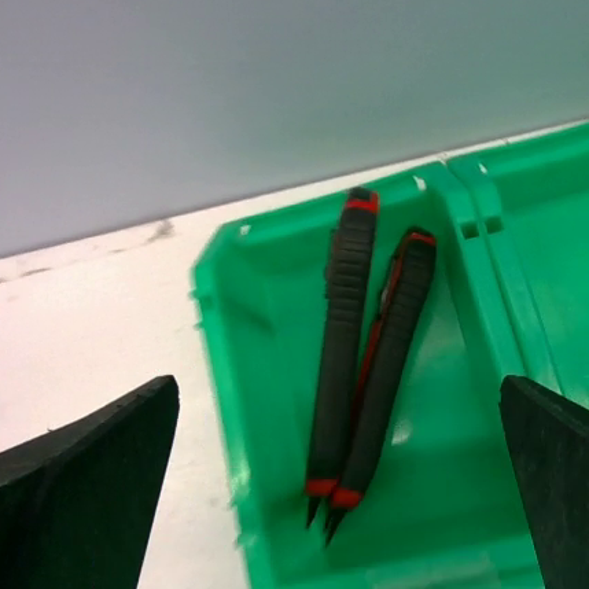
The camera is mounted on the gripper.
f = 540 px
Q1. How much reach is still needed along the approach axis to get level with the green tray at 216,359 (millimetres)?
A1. about 49 mm

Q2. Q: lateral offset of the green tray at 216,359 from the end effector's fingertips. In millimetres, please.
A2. left by 49 mm

